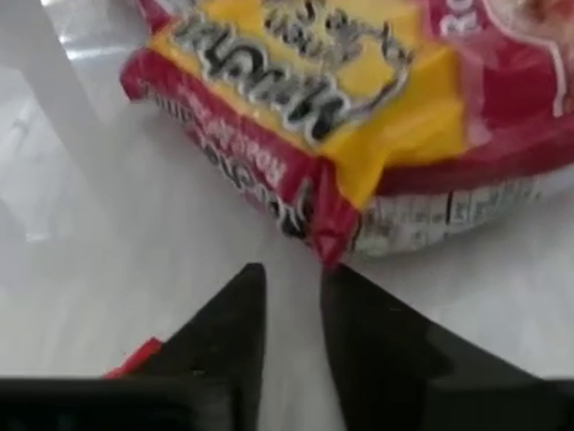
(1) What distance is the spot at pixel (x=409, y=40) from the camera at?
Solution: The camera is 10.7 cm from the spot at pixel (x=409, y=40).
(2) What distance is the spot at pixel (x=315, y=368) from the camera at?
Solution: The camera is 10.8 cm from the spot at pixel (x=315, y=368).
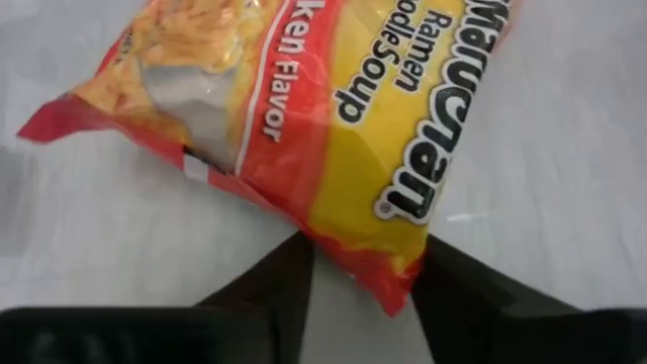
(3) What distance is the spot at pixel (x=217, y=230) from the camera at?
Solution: The camera is 11.3 cm from the spot at pixel (x=217, y=230).
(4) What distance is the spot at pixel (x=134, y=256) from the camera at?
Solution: The camera is 10.9 cm from the spot at pixel (x=134, y=256).
